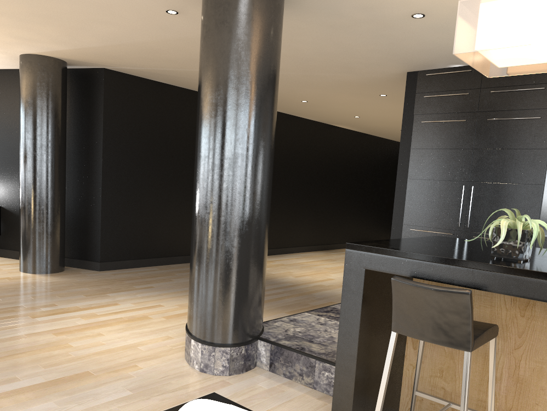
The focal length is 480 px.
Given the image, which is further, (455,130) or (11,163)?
(11,163)

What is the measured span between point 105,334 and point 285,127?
20.5ft

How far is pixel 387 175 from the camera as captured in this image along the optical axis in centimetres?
1266

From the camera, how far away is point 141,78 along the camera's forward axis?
705 cm

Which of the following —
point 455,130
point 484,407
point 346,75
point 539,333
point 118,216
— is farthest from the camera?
point 118,216

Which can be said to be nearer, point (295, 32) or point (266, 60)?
point (266, 60)

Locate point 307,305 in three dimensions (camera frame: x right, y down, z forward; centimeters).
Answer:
(39, 115, 552)

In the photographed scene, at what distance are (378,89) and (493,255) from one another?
16.0 feet

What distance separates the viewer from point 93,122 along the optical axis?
6691 millimetres

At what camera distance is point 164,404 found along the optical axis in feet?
9.19

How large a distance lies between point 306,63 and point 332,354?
3552 millimetres

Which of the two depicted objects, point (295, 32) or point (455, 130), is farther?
point (455, 130)

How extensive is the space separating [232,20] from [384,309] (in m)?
2.04

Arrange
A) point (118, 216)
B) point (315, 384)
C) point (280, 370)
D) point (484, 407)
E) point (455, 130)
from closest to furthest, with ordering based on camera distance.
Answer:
point (484, 407) → point (315, 384) → point (280, 370) → point (455, 130) → point (118, 216)

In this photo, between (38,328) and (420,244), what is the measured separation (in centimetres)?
324

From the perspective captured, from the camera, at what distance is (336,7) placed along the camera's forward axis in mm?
3912

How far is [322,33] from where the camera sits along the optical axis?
456 centimetres

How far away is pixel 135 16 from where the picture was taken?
4.45 meters

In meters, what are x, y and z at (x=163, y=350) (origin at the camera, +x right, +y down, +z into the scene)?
(-0.87, 1.14, 3.71)

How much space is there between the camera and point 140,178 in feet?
23.3

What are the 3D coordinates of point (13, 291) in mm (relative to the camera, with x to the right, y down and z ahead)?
(-2848, 942, 5250)

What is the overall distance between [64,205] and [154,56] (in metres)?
2.32

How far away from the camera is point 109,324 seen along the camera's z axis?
4.31 metres
